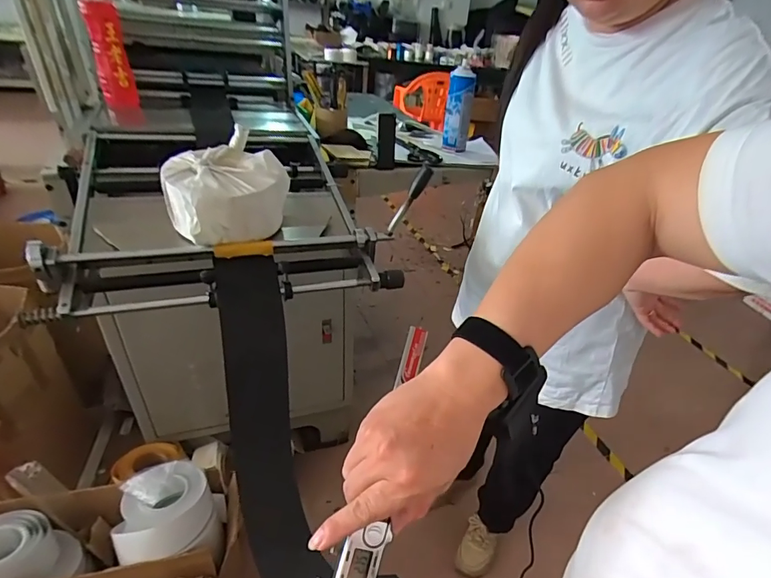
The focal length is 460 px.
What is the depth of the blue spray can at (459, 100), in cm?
111.4
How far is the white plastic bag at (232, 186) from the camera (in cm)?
65.8
